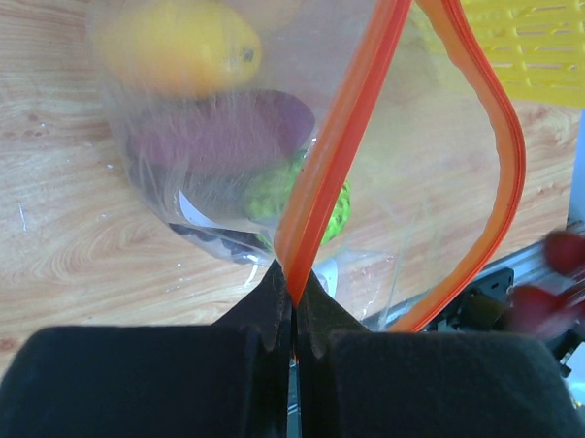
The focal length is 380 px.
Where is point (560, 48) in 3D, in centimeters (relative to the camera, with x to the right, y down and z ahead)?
(19.3, -12.3, 26.8)

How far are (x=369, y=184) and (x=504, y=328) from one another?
0.843 feet

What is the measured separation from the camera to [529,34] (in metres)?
0.279

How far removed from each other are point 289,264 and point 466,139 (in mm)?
419

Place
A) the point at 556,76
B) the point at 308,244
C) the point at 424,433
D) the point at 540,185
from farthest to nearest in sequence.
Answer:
the point at 540,185
the point at 556,76
the point at 308,244
the point at 424,433

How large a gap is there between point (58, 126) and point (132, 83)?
60 mm

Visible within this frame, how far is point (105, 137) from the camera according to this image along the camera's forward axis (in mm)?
286

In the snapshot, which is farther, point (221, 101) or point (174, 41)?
point (221, 101)

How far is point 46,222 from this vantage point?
0.283m

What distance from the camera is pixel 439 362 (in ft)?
0.107

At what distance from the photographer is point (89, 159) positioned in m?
0.285

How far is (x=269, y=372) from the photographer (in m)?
0.047

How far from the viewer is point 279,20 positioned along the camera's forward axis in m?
0.319

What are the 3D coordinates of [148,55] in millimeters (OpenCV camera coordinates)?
(-106, -121, 278)

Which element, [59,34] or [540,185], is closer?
[59,34]

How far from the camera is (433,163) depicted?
1.463ft

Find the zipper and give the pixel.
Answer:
(342, 139)

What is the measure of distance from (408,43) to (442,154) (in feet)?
0.445
